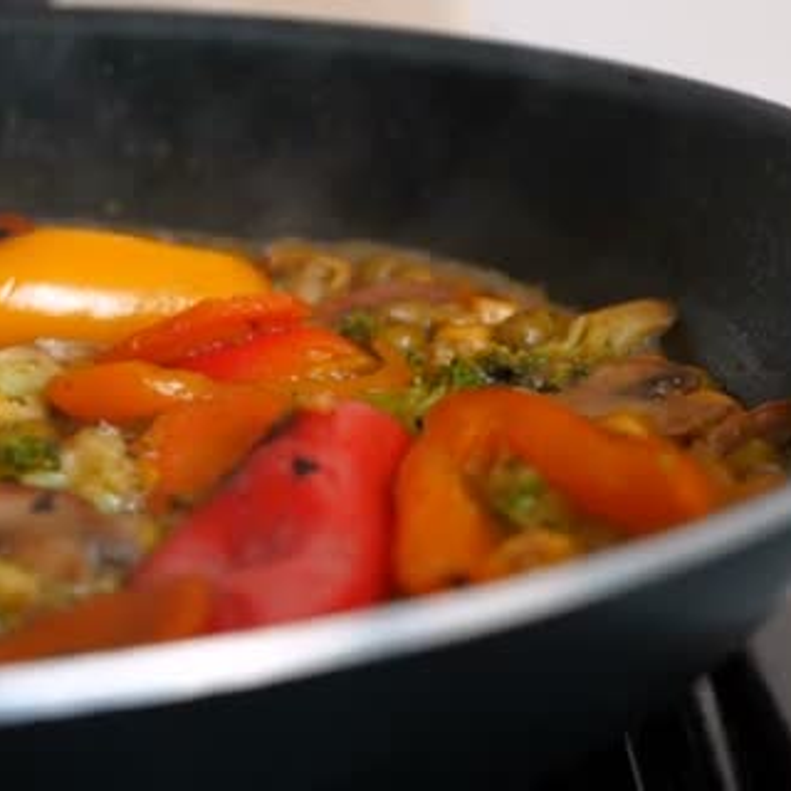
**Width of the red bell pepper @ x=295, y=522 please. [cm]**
approx. 3.1cm

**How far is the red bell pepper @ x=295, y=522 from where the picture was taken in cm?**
approx. 44.0cm

